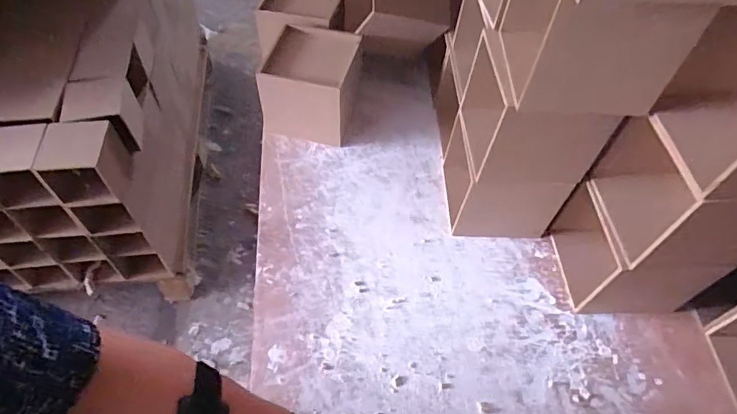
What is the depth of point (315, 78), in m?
0.622
